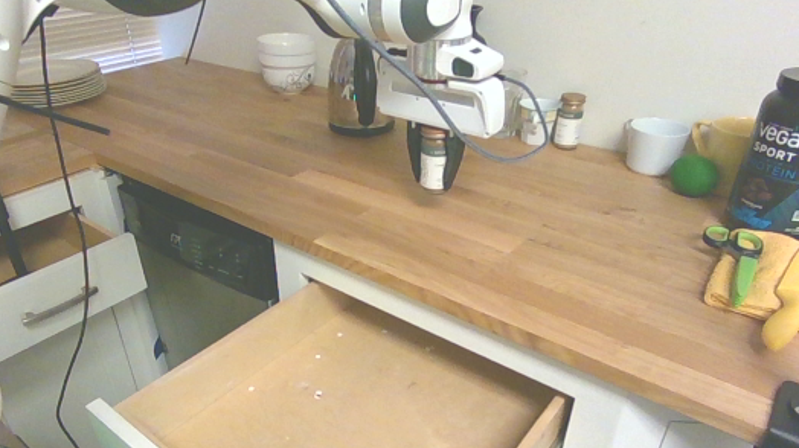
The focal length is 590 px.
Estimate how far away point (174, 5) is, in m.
0.378
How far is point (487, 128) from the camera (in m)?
0.792
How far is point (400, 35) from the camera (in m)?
0.693
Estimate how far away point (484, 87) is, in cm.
76.3
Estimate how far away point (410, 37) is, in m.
0.690
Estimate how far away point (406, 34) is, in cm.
68.6
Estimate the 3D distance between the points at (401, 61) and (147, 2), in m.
0.539
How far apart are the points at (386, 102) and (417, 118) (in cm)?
5.7
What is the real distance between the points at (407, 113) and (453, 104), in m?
0.081
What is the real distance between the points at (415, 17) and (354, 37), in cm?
10.4
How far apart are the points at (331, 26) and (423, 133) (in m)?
0.216
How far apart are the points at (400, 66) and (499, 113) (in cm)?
16.2
